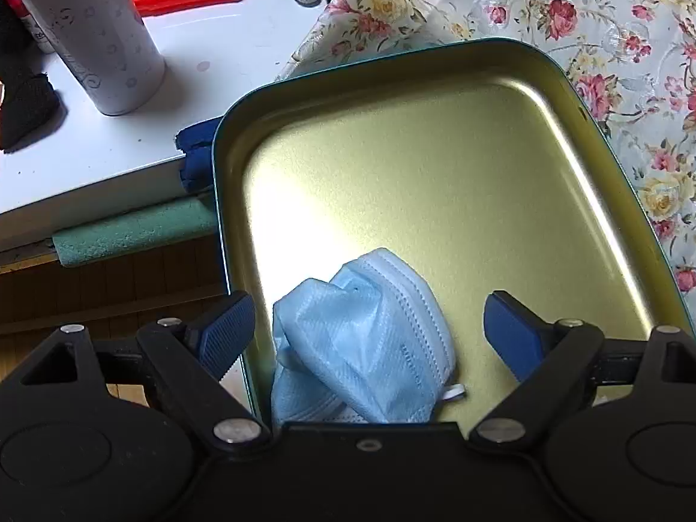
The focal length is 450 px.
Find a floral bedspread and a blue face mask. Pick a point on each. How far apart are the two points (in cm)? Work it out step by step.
Floral bedspread: pixel (689, 2), depth ≈ 20.6 cm
Blue face mask: pixel (365, 348), depth ≈ 16.2 cm
Offset across the image ≈ 26.6 cm
Depth offset = 20.6 − 16.2 = 4.4 cm
Distance = √(offset across the image² + depth offset²) = √(26.6² + 4.4²) = 27.0 cm
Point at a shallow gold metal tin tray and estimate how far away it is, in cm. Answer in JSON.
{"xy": [465, 159], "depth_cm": 24.3}
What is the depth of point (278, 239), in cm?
22.6
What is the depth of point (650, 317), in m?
0.191
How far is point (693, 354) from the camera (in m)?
0.071
